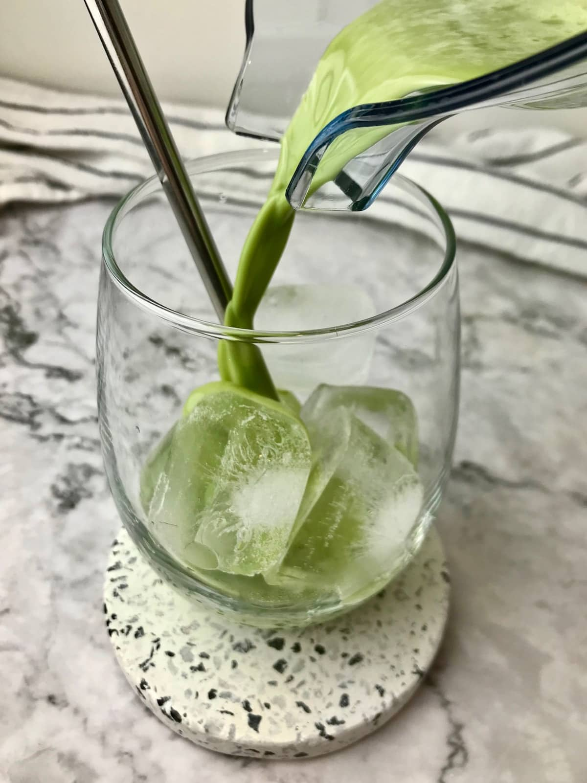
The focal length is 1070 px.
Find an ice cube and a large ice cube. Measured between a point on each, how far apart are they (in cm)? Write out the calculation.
Ice cube: at (354, 516), depth: about 26.9 cm
Large ice cube: at (229, 481), depth: about 25.6 cm
Offset across the image: about 3.2 cm
Depth offset = 26.9 - 25.6 = 1.3 cm
Straight-line distance = sqrt(offset across the image^2 + depth offset^2) = sqrt(3.2^2 + 1.3^2) = 3.5 cm
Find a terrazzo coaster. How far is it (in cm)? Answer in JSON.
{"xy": [273, 665], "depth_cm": 28.3}
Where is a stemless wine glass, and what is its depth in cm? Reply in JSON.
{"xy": [332, 412], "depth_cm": 29.4}
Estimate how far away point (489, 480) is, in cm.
35.6
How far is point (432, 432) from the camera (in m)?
0.292
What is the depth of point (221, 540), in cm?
25.7
